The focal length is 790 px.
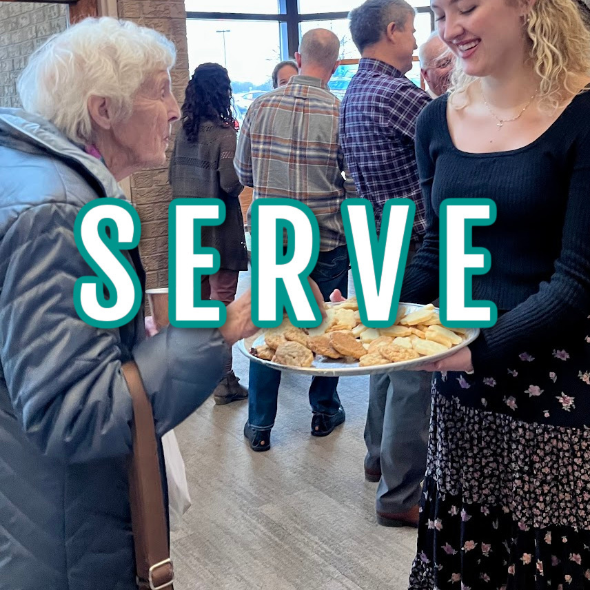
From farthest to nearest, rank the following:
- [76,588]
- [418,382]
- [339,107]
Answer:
[339,107] > [418,382] > [76,588]

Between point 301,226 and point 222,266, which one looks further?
point 222,266

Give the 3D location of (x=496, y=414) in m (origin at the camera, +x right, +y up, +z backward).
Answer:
(0.39, -0.23, -1.52)

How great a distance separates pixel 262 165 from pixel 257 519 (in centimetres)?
138

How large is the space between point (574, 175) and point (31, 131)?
87 centimetres

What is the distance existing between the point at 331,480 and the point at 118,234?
7.13 feet

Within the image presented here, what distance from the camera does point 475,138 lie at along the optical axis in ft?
4.87

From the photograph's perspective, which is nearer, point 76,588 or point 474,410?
point 76,588

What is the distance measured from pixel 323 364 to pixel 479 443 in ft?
1.32

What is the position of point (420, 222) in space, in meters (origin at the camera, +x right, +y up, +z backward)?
(0.42, 0.25, -2.68)

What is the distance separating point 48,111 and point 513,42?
0.81 m

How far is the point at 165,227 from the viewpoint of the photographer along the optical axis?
4272mm

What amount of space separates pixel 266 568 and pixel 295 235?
1.35 m

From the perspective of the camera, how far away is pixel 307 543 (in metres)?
2.61

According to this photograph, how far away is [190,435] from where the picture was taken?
353 centimetres

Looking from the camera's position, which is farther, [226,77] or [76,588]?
[226,77]

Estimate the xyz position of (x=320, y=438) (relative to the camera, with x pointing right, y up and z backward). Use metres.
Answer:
(0.11, -0.62, -3.45)

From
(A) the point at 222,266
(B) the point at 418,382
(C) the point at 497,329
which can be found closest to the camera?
(C) the point at 497,329

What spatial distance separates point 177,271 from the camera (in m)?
1.26

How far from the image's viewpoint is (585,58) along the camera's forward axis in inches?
55.8

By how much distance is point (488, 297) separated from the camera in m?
1.48

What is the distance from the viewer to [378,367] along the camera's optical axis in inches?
51.4

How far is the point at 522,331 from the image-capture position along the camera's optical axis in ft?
4.49
